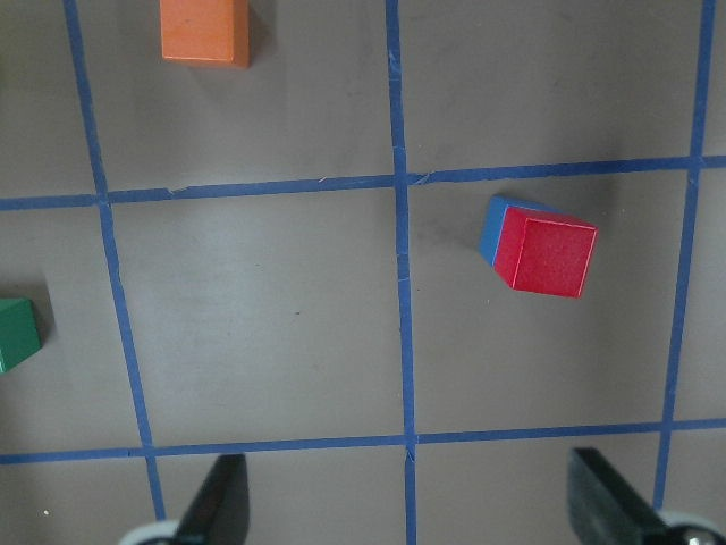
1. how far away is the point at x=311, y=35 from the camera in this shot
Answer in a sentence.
The depth is 399 mm.
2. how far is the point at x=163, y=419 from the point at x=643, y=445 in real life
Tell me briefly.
~446 mm
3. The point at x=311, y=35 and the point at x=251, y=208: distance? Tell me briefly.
Roughly 141 mm.
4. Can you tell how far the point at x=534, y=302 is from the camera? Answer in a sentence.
The point at x=534, y=302 sits about 454 mm away.
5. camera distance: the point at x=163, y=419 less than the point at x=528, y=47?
No.
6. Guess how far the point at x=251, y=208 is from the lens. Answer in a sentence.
I'd say 434 mm.
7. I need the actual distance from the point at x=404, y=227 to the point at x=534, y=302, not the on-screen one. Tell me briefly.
Straight line: 131 mm.
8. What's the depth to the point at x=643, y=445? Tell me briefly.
Close to 491 mm.
